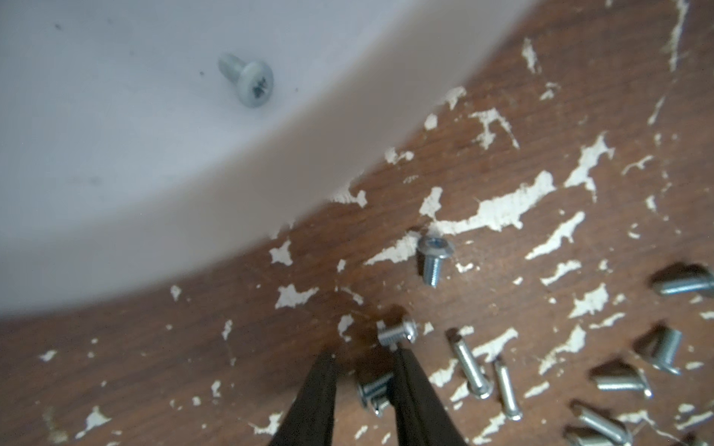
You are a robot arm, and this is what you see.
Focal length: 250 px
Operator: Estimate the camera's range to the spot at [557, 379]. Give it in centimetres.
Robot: Around 10.4 cm.
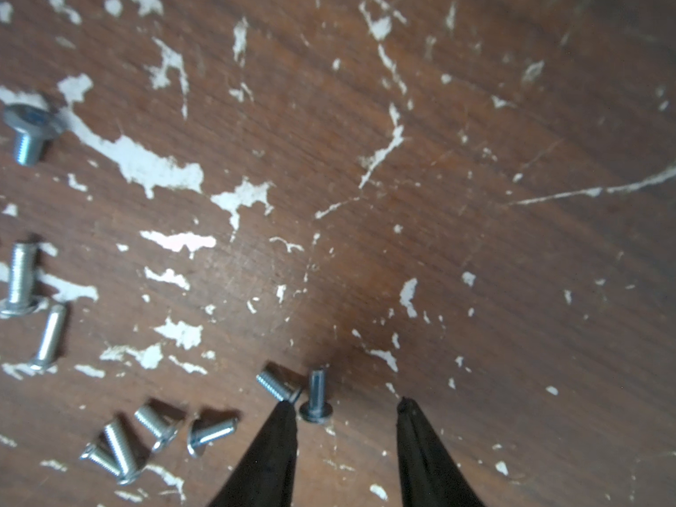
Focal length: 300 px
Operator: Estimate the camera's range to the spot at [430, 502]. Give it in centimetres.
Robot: Around 6.5 cm.
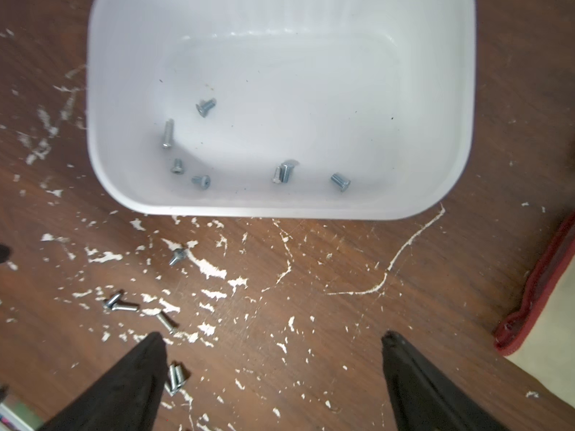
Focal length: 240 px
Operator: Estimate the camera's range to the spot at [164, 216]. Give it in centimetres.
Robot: Around 22.2 cm.
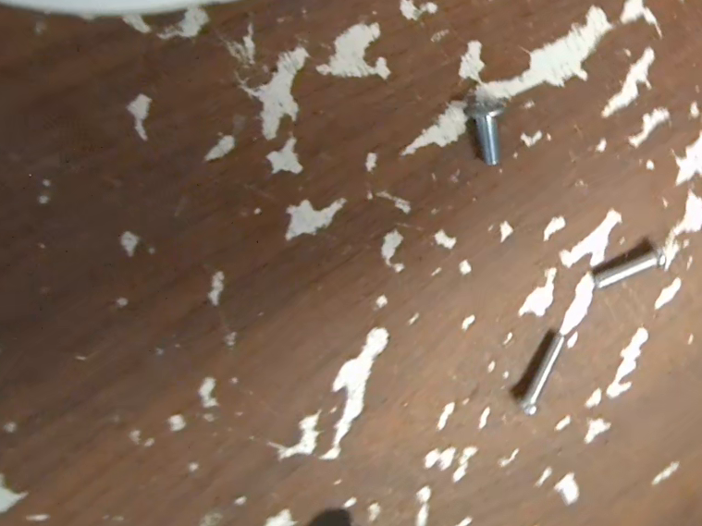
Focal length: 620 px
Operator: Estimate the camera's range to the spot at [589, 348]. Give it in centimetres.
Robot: Around 18.0 cm.
